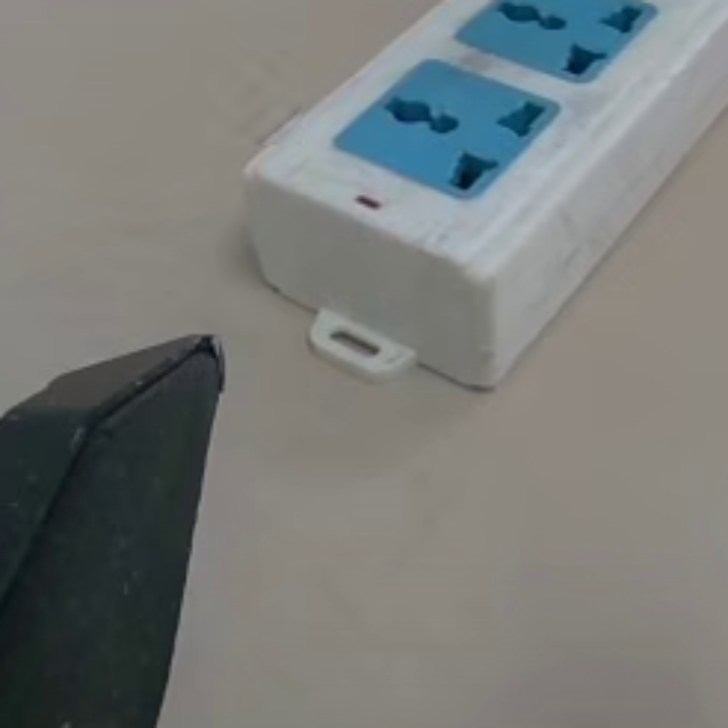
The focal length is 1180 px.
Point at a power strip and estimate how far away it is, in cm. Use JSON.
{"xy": [442, 199], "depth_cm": 21.0}
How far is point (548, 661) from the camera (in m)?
0.189
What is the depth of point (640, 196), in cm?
24.8
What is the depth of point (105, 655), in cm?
7.4
